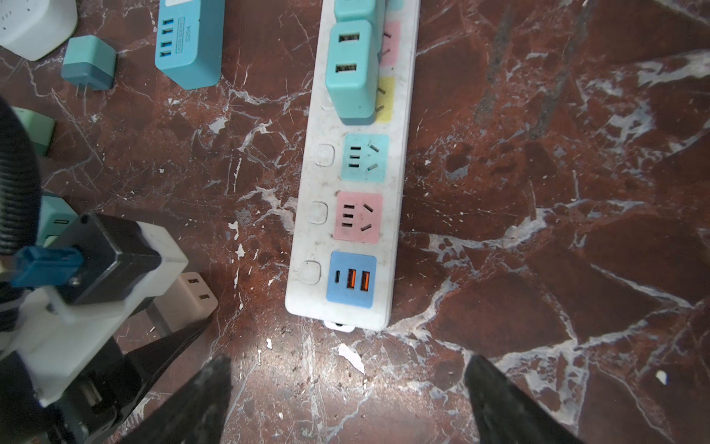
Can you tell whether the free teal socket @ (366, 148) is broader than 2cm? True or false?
true
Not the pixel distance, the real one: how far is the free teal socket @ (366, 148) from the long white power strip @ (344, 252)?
about 7.4cm
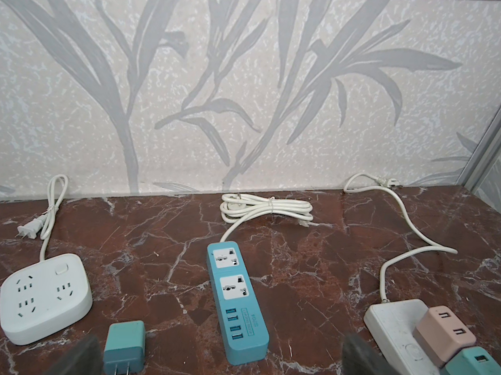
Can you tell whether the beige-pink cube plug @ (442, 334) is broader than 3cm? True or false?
true
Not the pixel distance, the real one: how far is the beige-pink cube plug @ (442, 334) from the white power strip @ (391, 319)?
about 5.8cm
